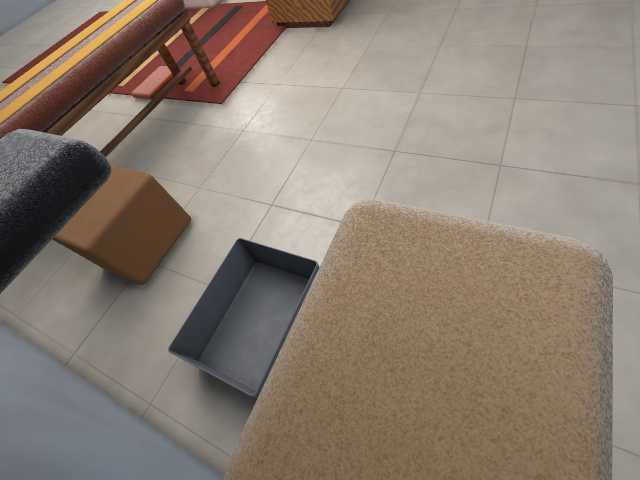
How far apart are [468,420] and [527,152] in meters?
1.44

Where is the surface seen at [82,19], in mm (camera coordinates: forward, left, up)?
(3702, 2851, 2647)

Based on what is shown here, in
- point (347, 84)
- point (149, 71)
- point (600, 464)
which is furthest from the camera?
point (149, 71)

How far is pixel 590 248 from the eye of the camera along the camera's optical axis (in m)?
0.23

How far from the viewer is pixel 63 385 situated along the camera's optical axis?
100.8cm

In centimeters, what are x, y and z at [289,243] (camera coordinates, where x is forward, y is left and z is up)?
(130.8, 12.9, -1.5)

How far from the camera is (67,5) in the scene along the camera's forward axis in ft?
13.79

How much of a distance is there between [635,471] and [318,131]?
5.419 ft

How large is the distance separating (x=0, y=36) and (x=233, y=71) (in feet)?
14.29

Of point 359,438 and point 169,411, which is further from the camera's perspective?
point 169,411

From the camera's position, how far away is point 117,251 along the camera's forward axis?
3.920ft

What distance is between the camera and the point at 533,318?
0.679ft

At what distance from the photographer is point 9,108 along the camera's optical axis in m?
1.29

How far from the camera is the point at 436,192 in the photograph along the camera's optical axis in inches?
50.70

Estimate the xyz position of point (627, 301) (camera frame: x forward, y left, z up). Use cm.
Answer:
(93.0, -92.7, -18.5)

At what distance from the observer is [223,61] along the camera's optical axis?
7.529 ft

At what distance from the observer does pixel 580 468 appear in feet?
0.54

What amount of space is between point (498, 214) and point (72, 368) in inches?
69.15

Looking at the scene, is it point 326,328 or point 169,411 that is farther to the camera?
point 169,411

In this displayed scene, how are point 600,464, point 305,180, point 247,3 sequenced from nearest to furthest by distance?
1. point 600,464
2. point 305,180
3. point 247,3

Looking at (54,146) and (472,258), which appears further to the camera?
(54,146)

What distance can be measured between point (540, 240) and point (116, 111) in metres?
2.79

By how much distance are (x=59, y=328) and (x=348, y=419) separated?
162.4 cm
